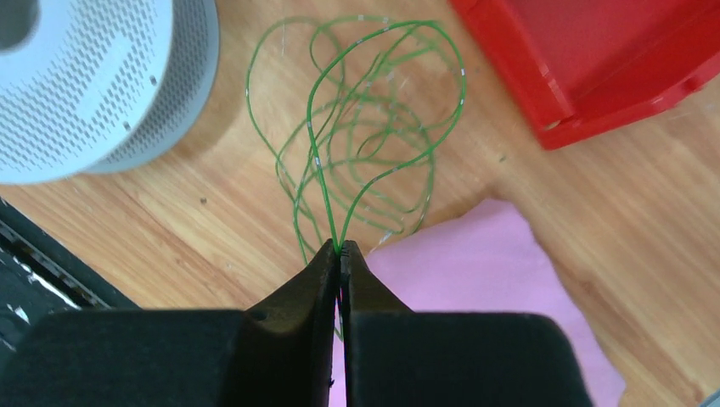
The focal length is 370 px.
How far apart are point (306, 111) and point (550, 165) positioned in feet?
0.60

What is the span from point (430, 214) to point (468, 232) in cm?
4.1

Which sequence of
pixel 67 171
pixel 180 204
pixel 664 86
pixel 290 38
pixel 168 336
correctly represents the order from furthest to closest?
pixel 180 204, pixel 290 38, pixel 67 171, pixel 664 86, pixel 168 336

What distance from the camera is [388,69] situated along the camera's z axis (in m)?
0.26

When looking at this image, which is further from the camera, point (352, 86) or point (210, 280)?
point (210, 280)

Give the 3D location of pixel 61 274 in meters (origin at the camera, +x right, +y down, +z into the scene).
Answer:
(-0.246, 0.061, 0.301)

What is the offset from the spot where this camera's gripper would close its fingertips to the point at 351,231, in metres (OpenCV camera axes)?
(0.002, 0.003, 0.131)

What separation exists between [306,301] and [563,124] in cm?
20.8

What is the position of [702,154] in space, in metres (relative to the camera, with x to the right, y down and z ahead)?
(0.254, -0.034, 0.266)

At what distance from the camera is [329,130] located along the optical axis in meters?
0.27

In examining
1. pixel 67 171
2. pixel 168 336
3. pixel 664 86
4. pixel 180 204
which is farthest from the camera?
pixel 180 204

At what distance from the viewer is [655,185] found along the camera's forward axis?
0.886 ft

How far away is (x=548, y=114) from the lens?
0.23m

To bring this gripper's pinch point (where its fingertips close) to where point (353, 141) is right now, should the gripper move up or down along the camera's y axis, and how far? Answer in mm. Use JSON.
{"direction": "up", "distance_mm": 64}

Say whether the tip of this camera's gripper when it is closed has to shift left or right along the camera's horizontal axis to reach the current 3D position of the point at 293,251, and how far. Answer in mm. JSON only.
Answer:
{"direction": "left", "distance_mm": 43}

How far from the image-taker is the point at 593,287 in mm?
285

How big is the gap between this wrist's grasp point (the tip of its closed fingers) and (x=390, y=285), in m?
0.12

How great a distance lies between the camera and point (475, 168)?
0.886 feet

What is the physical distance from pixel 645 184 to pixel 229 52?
320mm

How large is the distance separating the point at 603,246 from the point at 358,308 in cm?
27.5

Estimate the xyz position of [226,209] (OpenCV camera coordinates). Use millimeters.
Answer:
(-100, 6, 279)

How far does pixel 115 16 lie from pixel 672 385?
475mm

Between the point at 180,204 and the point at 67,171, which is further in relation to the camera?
the point at 180,204

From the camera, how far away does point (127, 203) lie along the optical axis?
10.99 inches

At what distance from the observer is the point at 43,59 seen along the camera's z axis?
0.649 feet

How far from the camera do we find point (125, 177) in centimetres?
27.5

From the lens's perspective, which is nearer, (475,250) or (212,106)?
(475,250)
